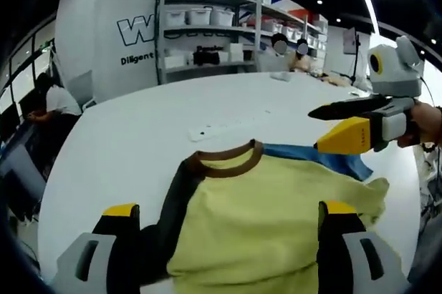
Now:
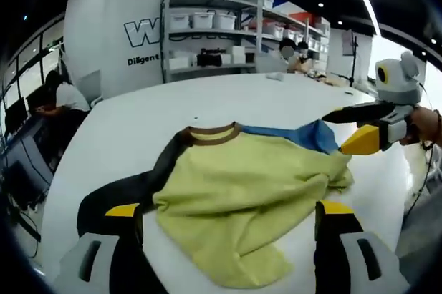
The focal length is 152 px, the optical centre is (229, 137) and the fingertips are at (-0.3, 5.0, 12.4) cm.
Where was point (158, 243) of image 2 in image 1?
out of view
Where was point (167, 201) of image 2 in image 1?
[185, 271]
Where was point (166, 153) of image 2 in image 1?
[173, 193]
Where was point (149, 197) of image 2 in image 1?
[162, 266]
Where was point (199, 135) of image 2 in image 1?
[212, 162]
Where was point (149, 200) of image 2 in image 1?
[162, 270]
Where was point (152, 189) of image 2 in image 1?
[165, 258]
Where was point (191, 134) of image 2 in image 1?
[202, 162]
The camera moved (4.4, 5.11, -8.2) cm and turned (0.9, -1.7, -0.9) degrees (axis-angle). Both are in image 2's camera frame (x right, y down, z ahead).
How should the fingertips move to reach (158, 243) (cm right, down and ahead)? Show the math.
Same point in image 1: out of view, so can't triangulate
Depth by eye: about 14.6 cm
Right of the camera: about -9.3 cm
Down from the camera: about 13.8 cm
From the fingertips = (right, down, depth) - fingertips = (-9.3, 13.8, 14.6) - (-0.3, 5.0, 12.4) = (-9.0, 8.8, 2.2) cm
Between the fingers? no
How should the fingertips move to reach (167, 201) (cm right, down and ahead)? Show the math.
Same point in image 1: (185, 271)
Lens distortion: too large to triangulate
Depth by eye: about 19.1 cm
Right of the camera: about -8.8 cm
Down from the camera: about 9.2 cm
From the fingertips = (right, down, depth) - fingertips = (-8.8, 9.2, 19.1) - (-0.3, 5.0, 12.4) = (-8.5, 4.2, 6.7) cm
Between the fingers? no
